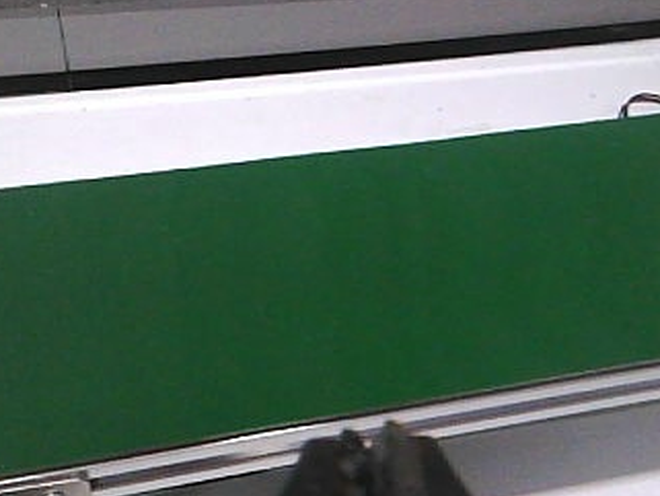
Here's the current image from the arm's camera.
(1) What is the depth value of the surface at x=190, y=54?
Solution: 627mm.
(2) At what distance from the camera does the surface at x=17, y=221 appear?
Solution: 422mm.
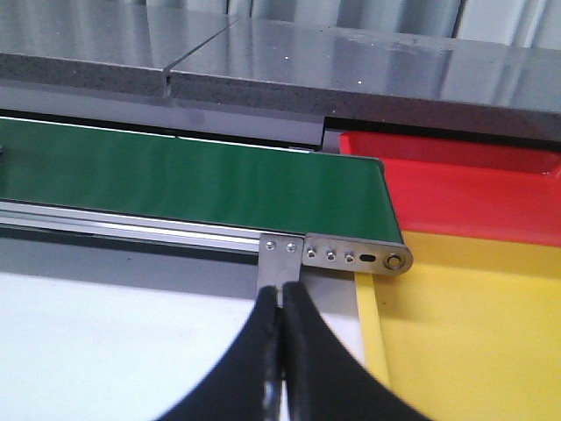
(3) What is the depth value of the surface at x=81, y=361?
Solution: 294mm.
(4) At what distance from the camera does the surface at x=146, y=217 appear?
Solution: 325mm.
